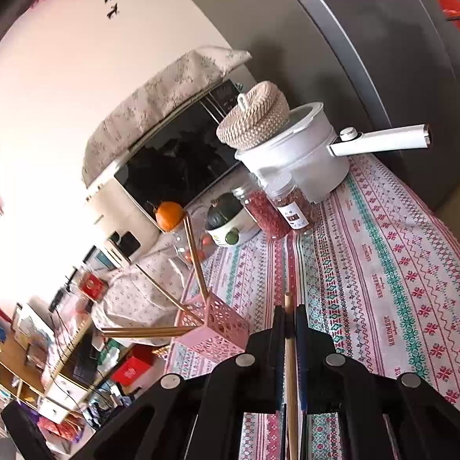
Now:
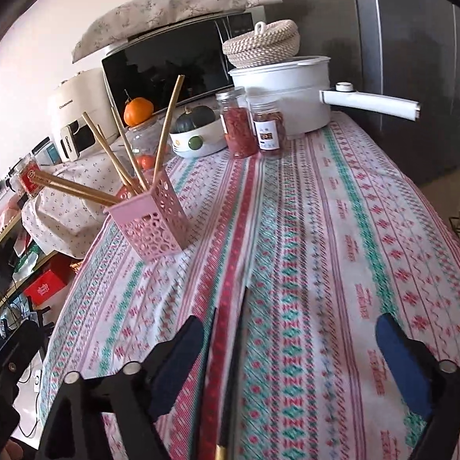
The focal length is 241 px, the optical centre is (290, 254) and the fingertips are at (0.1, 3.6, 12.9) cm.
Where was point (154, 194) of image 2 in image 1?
[210, 322]
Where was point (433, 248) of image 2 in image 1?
out of view
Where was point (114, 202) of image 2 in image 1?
[180, 332]
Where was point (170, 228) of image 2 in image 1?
[233, 342]
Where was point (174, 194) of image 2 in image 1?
[227, 306]
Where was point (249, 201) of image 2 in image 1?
[296, 291]
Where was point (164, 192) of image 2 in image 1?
[218, 313]
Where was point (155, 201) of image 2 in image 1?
[213, 329]
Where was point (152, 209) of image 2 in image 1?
[212, 335]
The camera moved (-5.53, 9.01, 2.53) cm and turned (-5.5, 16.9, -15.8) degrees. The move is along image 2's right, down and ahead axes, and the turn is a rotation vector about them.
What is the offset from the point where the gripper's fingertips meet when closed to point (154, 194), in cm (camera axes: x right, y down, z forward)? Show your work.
Match in image 1: (210, 322)
Lens distortion: too large to triangulate
Depth ≈ 23.9 cm
Right of the camera ≈ -15.6 cm
Down from the camera ≈ -6.9 cm
From the fingertips = (right, down, depth) − fingertips = (-15.6, -6.9, 23.9) − (0.1, 3.6, 12.9) = (-15.7, -10.5, 11.0) cm
Between the fingers? no
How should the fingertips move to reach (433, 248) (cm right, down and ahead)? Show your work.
Match in image 1: out of view, so can't triangulate
Depth ≈ 23.9 cm
Right of the camera ≈ 16.2 cm
Down from the camera ≈ -0.7 cm
From the fingertips = (right, down, depth) − fingertips = (16.2, -0.7, 23.9) − (0.1, 3.6, 12.9) = (16.1, -4.3, 11.0) cm
Between the fingers? no
